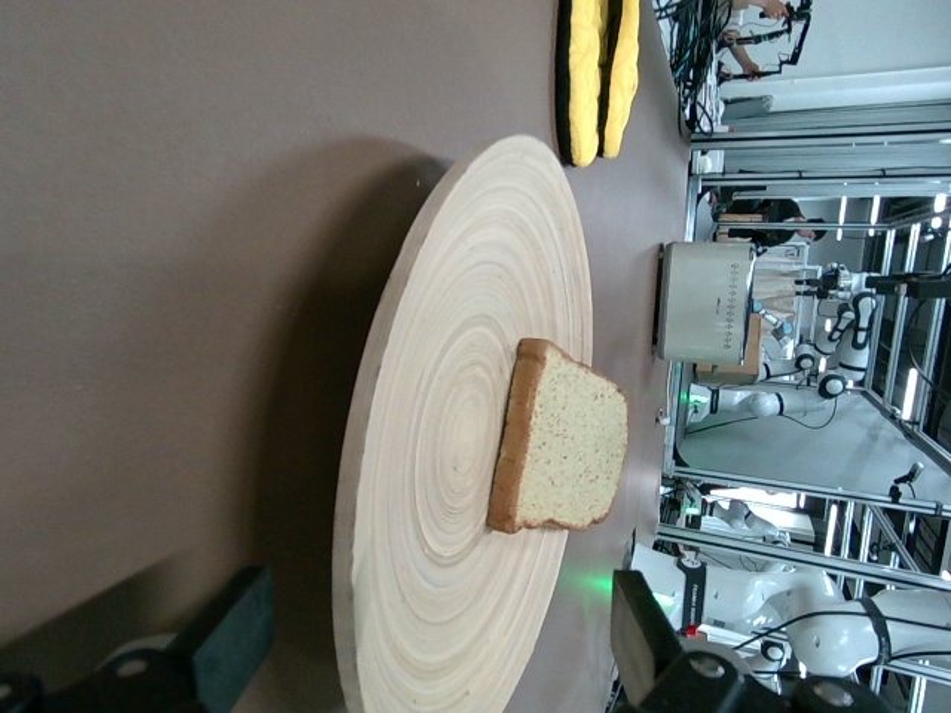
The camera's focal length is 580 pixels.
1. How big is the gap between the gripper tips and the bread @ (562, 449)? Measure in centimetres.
about 21.7 cm
